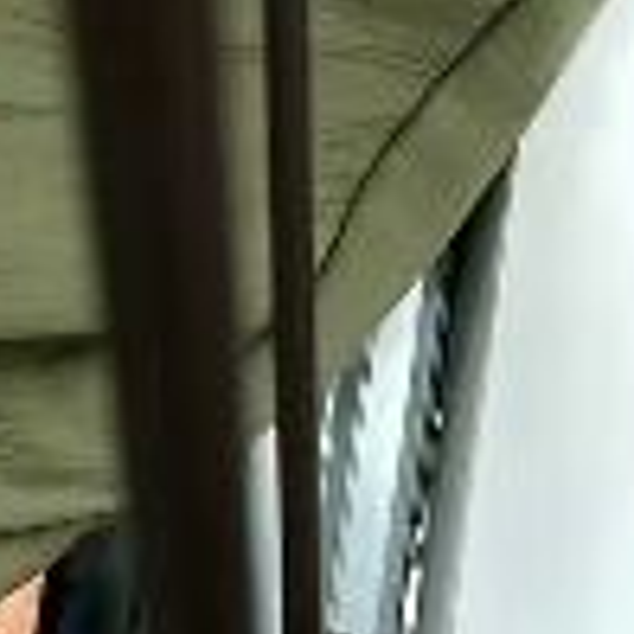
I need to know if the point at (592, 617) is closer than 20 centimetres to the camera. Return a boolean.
false
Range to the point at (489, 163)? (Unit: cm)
about 28.7 centimetres
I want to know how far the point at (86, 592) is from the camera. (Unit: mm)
about 263 millimetres
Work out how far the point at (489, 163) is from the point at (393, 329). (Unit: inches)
about 1.4 inches
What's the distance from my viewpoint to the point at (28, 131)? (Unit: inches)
about 10.2 inches
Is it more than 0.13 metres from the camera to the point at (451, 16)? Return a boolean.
true
